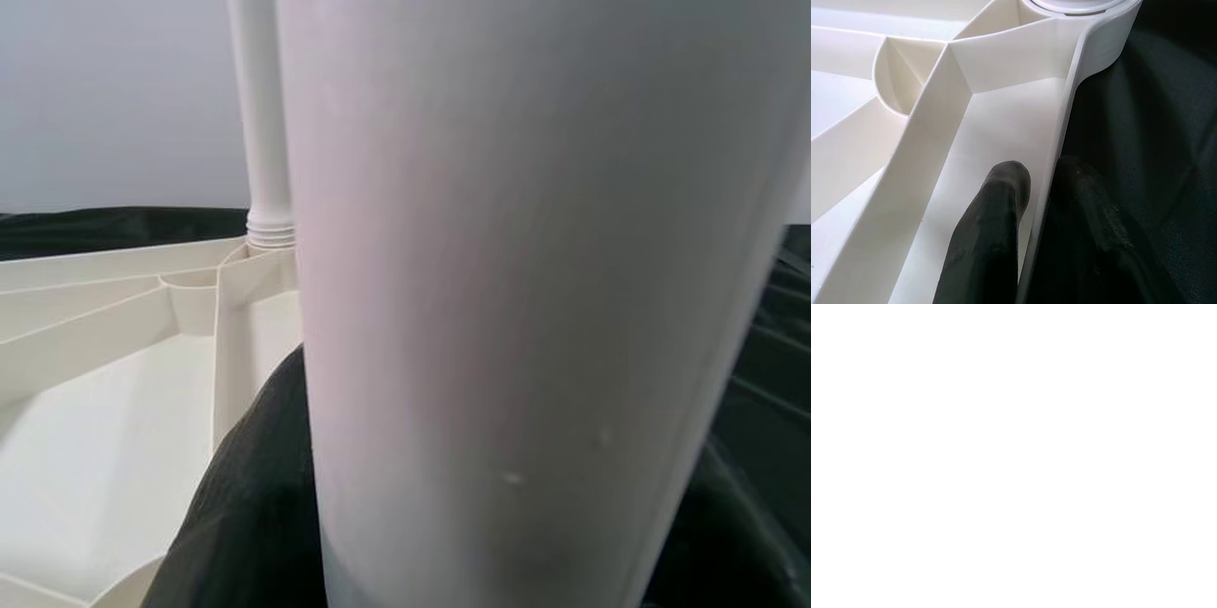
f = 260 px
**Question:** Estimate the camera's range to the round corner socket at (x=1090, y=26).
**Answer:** about 11.8 cm

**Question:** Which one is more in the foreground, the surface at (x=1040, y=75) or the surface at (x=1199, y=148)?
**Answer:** the surface at (x=1199, y=148)

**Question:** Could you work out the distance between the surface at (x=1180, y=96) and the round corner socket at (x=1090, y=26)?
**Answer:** about 6.1 cm

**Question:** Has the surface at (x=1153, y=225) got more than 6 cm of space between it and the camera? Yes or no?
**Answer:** yes

